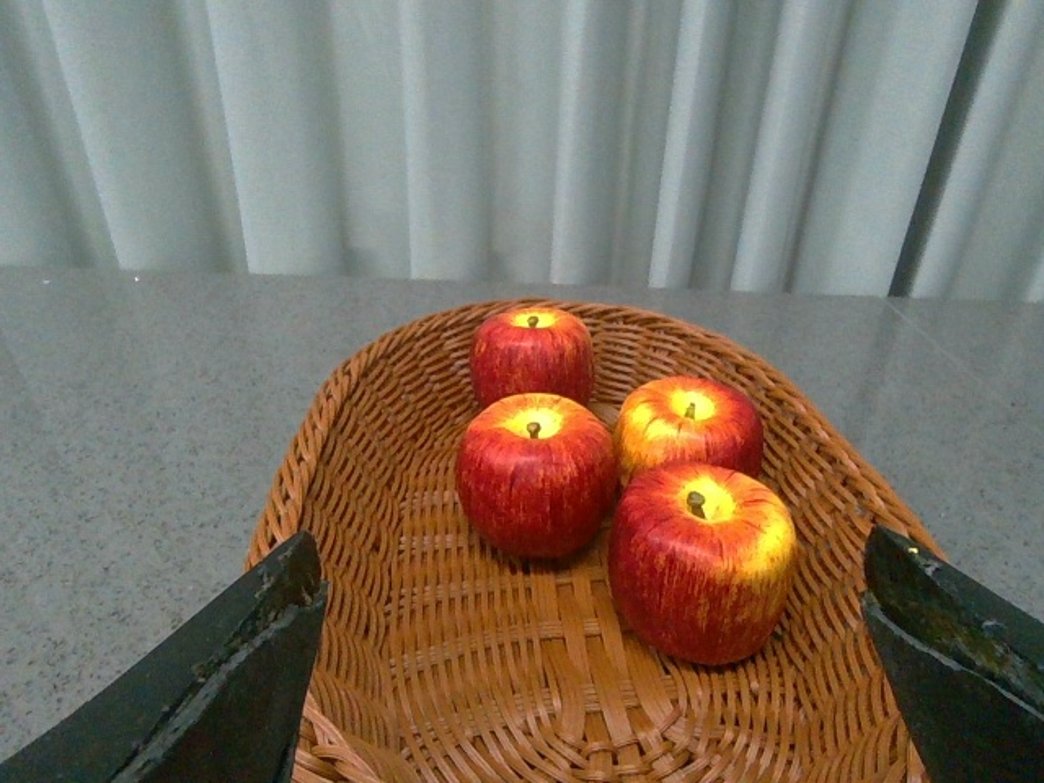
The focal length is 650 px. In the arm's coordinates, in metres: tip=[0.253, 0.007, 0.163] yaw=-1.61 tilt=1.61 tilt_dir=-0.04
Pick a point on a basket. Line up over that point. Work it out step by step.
Basket: at (377, 424)
Where the gripper would land: below the image
Error right in the image ≈ -0.080 m
Error up in the image ≈ 0.218 m
Image right, in the arm's axes = (cos(yaw), sin(yaw)) = (cos(-1.61), sin(-1.61)) = (-0.039, -0.999)
Image up, in the arm's axes = (-sin(yaw), cos(yaw)) = (0.999, -0.039)
Move = error right * image right + error up * image up = -0.080 * (-0.039, -0.999) + 0.218 * (0.999, -0.039) = (0.221, 0.071) m
Goal = tip + move = (0.253, 0.007) + (0.221, 0.071) = (0.474, 0.078) m
Length of the move = sqrt(0.221^2 + 0.071^2) = 0.232 m
Lined up before moving (within 0.02 m)? 0.232 >= 0.02, so no
